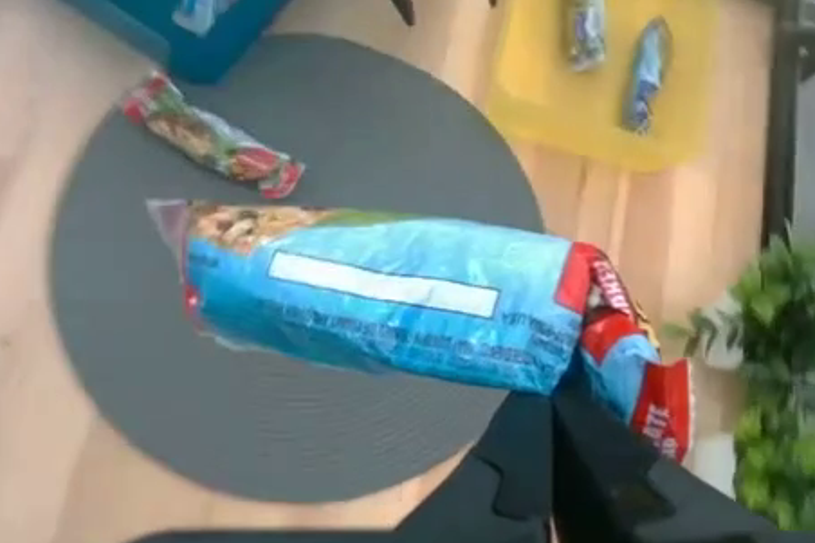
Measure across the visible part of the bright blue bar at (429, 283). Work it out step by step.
Actual size ≈ 3.1 cm
Edge pixels: (406, 372), (446, 218)
Size in pixels = √((446 - 406)² + (372 - 218)²) = 159 px
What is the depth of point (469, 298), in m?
0.101
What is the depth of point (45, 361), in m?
0.396
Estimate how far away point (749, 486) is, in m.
0.414
